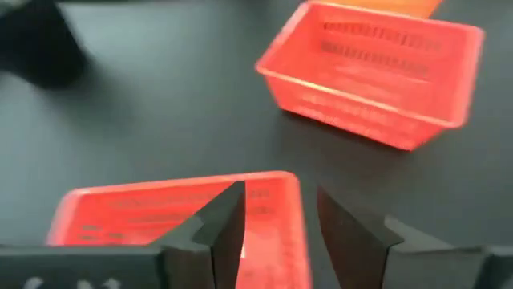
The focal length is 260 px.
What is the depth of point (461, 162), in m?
0.216
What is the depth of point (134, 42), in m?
0.365
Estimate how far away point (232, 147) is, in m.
0.251
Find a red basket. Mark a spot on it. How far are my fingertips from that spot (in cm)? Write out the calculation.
Where the fingertips would meet: at (282, 192), depth ~ 11.0 cm
Red basket: at (367, 69), depth ~ 27.9 cm
Ahead = object depth - fingertip depth = 27.9 - 11.0 = 16.9 cm
Right of the fingertips ~ 10.7 cm
Down from the fingertips ~ -10.3 cm
Total distance = sqrt(ahead**2 + right**2 + down**2) = sqrt(16.9**2 + 10.7**2 + (-10.3)**2) = 22.5 cm
